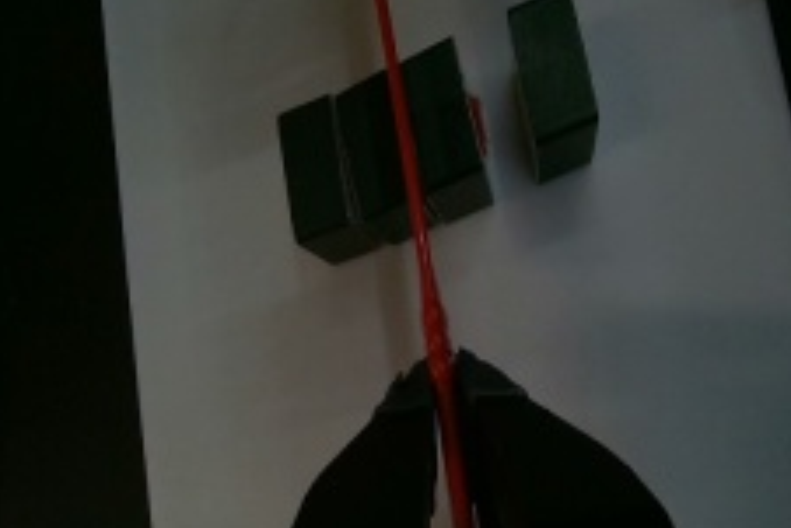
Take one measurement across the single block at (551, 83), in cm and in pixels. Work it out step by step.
Physical span ≈ 2.3 cm
Edges: (517, 92), (589, 75)
Span in pixels = √((589 − 517)² + (92 − 75)²) = 74 px
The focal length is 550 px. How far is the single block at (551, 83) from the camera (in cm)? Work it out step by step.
Depth = focal length × physical span ÷ span in pixels = 550 × 2.3 ÷ 74 = 17.1 cm
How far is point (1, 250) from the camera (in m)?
0.271
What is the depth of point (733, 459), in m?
0.197
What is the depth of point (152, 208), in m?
0.254
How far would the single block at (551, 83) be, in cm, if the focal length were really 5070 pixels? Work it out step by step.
Depth = focal length × physical span ÷ span in pixels = 5070 × 2.3 ÷ 74 = 157.6 cm
